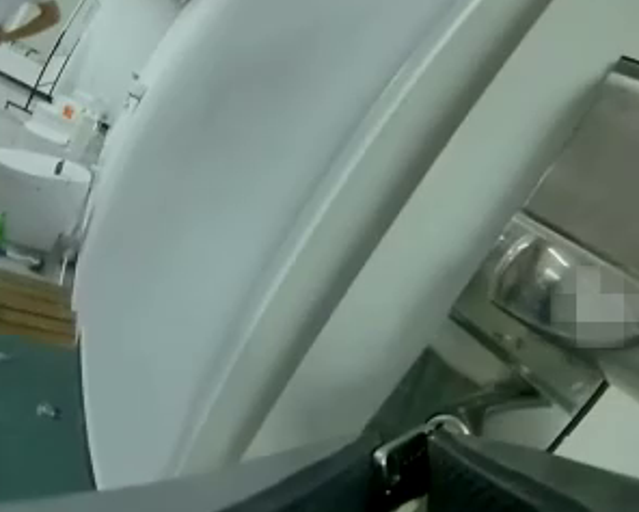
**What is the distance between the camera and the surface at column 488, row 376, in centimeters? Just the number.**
11.5

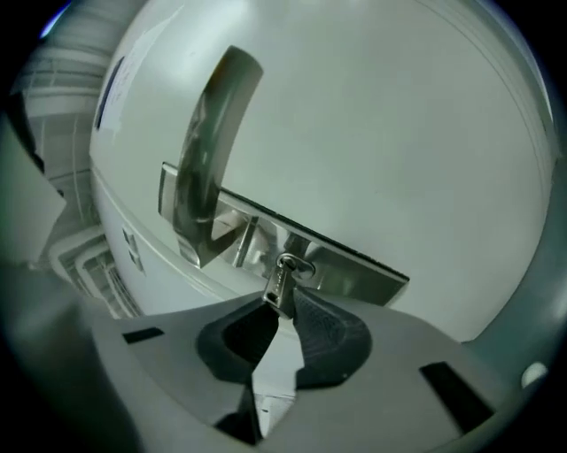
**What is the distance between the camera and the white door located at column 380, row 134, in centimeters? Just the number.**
8.5

